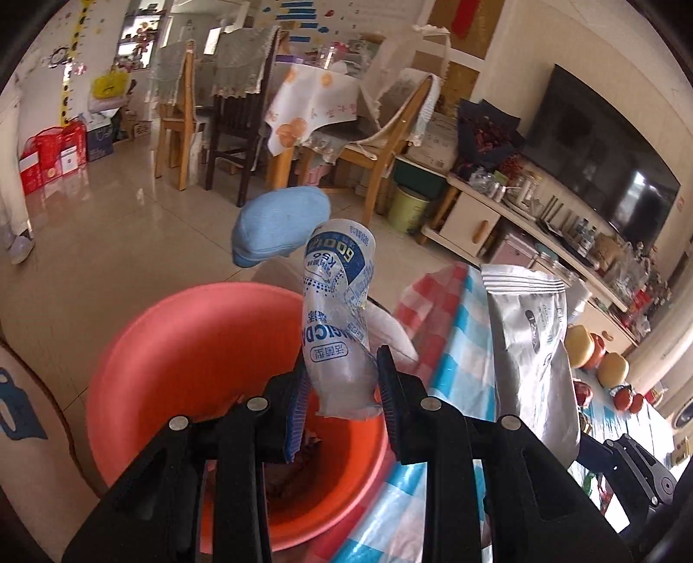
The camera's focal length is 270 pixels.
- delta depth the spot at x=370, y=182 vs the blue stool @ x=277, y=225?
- 78 centimeters
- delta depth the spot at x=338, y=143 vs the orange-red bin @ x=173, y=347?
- 95 centimeters
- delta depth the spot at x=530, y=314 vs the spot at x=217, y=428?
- 3 centimeters
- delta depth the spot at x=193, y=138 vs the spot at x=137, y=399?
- 100 centimeters
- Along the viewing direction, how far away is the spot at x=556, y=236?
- 122 centimeters
